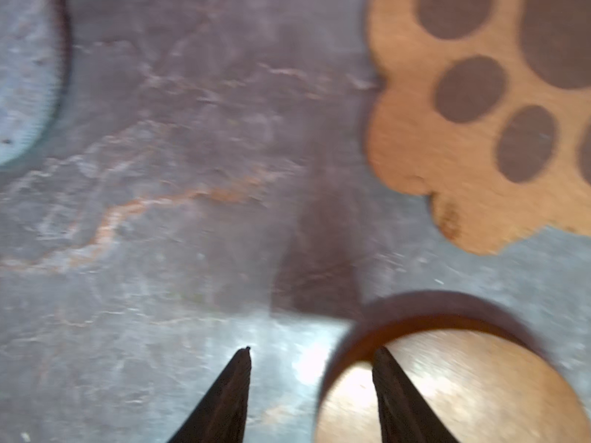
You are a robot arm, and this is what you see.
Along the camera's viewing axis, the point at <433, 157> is 87 millimetres out.
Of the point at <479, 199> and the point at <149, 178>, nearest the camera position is the point at <479, 199>.
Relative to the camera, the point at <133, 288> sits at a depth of 123 millimetres.
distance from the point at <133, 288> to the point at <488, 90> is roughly 164 millimetres
